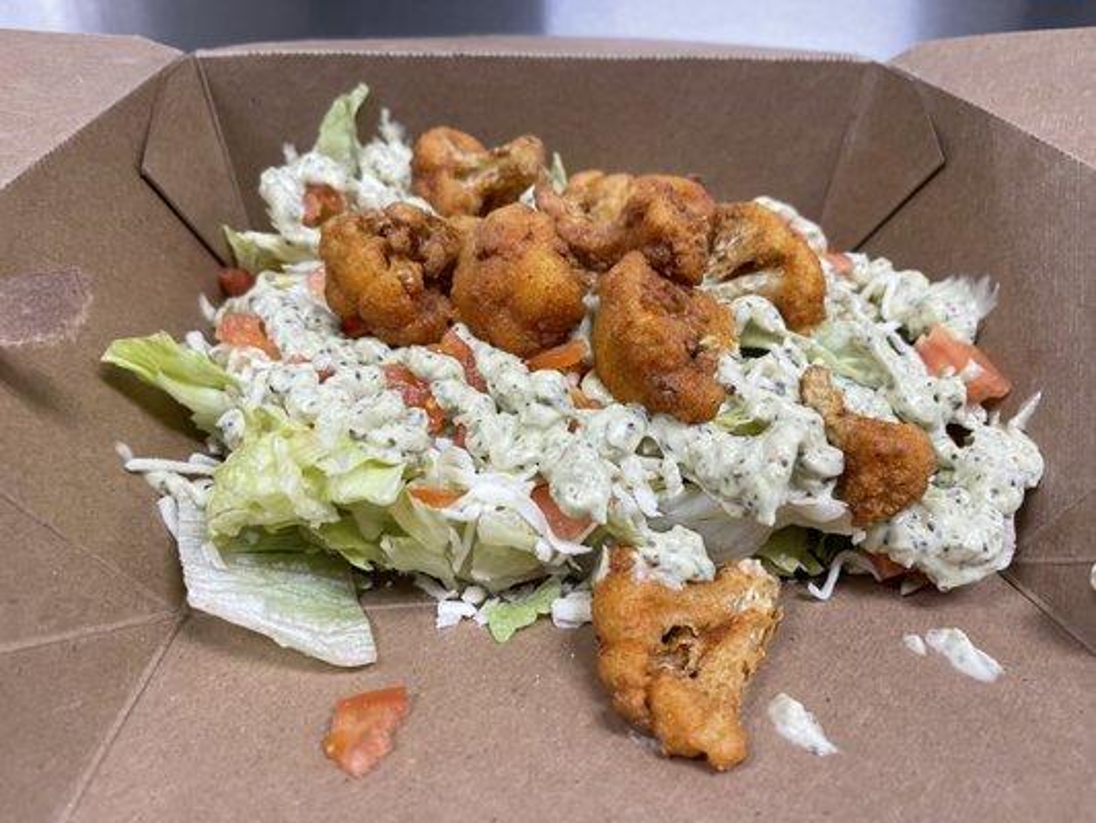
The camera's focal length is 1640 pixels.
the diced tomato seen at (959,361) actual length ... 2.2 centimeters.
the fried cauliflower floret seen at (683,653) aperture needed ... 3.5 centimeters.
